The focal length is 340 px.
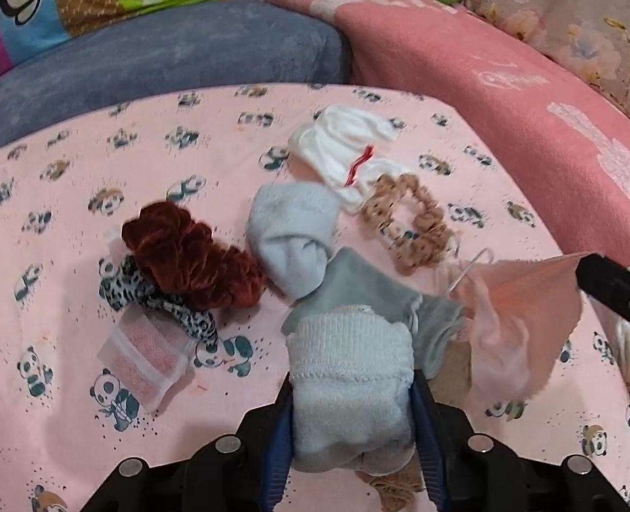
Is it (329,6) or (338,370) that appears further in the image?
(329,6)

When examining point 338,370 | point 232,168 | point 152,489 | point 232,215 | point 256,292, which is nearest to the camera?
point 152,489

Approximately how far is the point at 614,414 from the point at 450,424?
25.0 centimetres

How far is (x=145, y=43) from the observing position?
472 millimetres

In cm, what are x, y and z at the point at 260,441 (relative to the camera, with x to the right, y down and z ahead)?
(-1.5, 4.7, 7.7)

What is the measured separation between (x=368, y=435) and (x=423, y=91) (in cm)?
54.1

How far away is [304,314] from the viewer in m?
0.196

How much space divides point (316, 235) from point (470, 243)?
0.470 feet

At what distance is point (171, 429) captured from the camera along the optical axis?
0.505ft

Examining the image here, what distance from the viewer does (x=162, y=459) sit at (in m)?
0.144

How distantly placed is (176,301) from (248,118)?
0.221m

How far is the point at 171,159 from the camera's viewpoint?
0.882 feet

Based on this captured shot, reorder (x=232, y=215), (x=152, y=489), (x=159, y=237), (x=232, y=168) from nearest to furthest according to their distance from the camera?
(x=152, y=489)
(x=159, y=237)
(x=232, y=215)
(x=232, y=168)

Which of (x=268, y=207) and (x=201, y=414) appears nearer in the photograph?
(x=201, y=414)

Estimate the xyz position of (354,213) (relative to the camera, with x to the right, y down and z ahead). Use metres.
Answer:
(0.029, -0.032, 0.252)

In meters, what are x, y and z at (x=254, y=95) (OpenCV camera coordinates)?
(-0.071, -0.180, 0.346)

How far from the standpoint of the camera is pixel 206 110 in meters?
0.318

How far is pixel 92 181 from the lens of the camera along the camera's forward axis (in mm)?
249

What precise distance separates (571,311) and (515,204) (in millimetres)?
213

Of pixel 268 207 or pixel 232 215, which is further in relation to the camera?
pixel 232 215

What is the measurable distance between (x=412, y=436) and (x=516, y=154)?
1.475ft

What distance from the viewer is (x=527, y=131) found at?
37.7cm

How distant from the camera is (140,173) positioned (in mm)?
257
